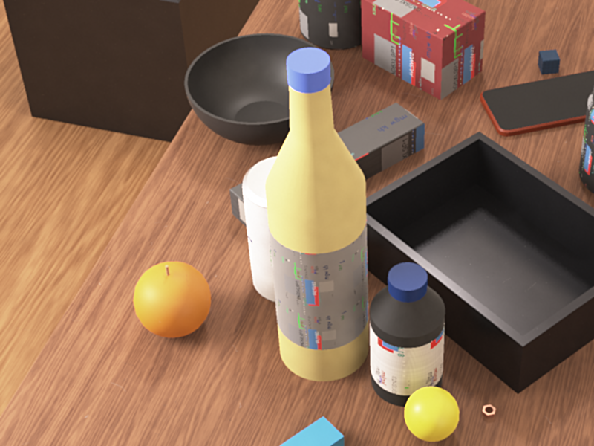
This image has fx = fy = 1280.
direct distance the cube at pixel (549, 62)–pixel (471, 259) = 29 cm
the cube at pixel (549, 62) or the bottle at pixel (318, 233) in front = The bottle
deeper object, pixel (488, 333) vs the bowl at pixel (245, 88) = The bowl at pixel (245, 88)
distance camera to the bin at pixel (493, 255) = 116 cm
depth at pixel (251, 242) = 110 cm
